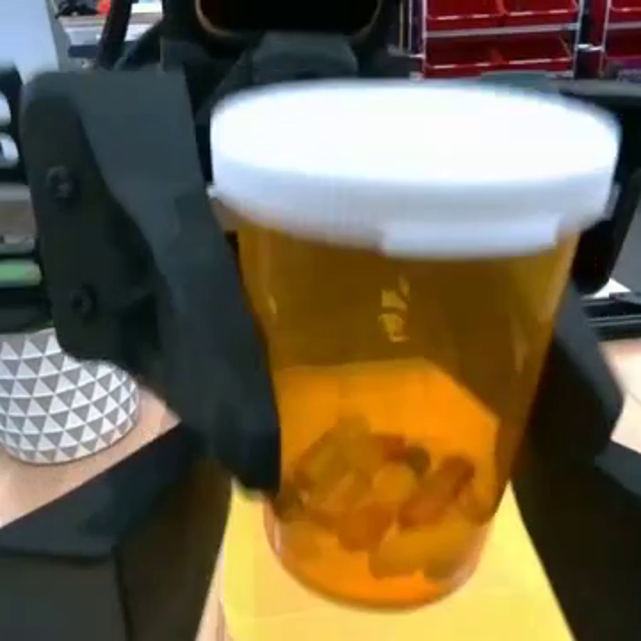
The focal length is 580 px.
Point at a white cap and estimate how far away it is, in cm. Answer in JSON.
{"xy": [426, 170], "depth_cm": 5.3}
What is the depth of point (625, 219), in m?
0.152
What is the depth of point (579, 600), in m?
0.080
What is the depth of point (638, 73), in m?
3.652
